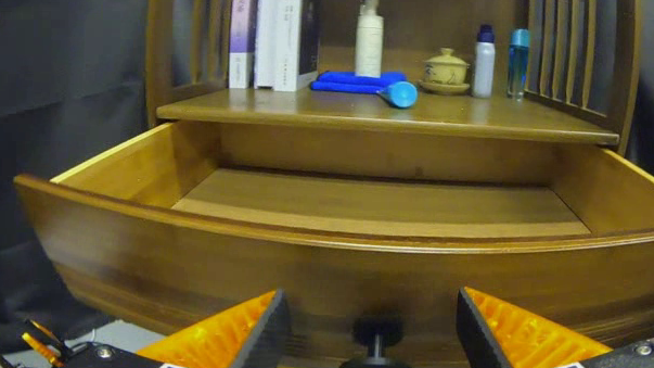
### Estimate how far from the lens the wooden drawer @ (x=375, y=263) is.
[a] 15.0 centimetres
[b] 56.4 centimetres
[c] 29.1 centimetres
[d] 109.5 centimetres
a

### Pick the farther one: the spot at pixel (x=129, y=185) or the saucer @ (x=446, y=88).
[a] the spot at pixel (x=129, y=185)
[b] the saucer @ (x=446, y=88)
b

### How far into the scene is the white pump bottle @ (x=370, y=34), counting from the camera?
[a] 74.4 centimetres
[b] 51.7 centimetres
b

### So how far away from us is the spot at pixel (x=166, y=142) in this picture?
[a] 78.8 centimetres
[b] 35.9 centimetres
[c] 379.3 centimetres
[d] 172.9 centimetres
b

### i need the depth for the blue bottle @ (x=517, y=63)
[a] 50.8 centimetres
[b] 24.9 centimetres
a

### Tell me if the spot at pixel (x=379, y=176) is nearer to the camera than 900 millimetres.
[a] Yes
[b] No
a

